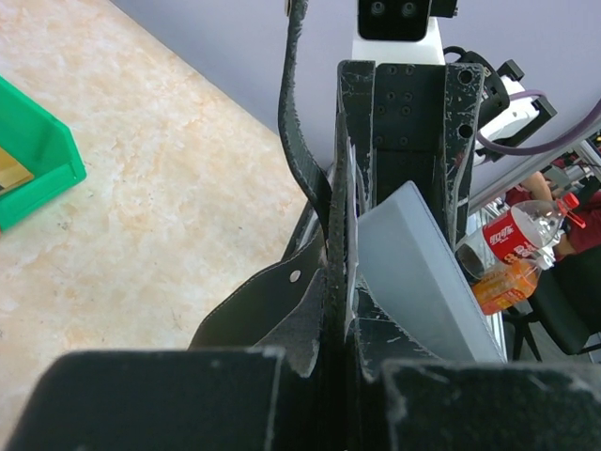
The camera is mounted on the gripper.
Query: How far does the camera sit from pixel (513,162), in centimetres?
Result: 82.3 cm
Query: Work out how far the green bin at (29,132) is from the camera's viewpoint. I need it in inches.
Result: 19.8 in
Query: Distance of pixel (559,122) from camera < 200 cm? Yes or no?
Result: Yes
